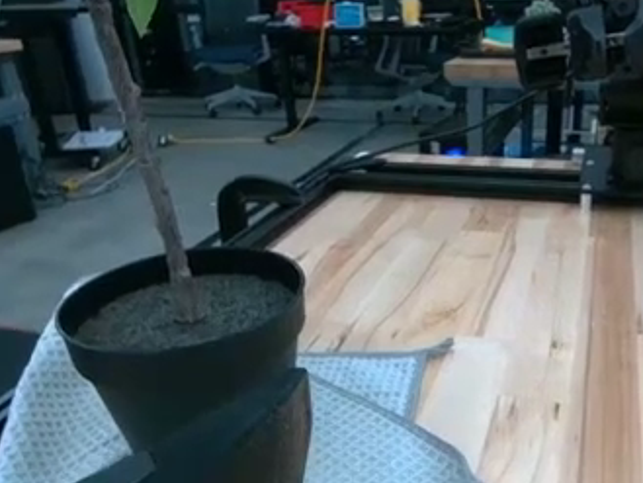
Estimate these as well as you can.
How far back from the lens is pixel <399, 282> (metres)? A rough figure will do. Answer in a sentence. In camera coordinates, pixel <399, 282> has a depth of 0.6 meters.
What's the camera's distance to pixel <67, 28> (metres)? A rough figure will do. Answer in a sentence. In camera coordinates, pixel <67, 28> has a depth of 4.2 meters.
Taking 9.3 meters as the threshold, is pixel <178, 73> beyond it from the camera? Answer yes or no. no
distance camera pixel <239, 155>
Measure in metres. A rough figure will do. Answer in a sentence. The range from the camera to pixel <239, 155> is 4.1 meters.
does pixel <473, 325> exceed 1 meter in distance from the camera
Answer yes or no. no
